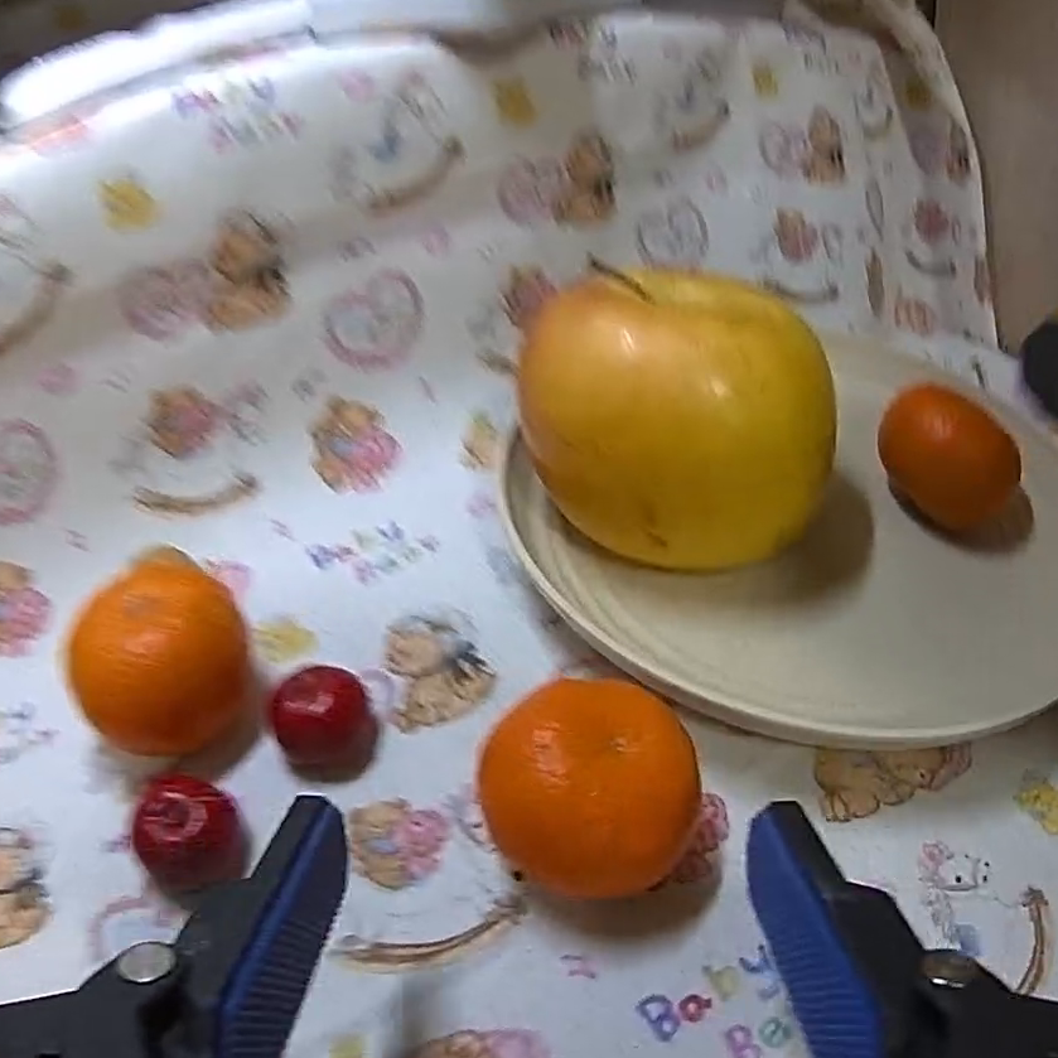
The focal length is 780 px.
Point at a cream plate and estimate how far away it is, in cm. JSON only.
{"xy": [883, 629], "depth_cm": 20.0}
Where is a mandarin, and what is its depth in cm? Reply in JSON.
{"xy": [589, 790], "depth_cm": 13.7}
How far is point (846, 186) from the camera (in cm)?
30.4
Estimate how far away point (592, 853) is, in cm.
13.6
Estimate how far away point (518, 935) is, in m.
0.152
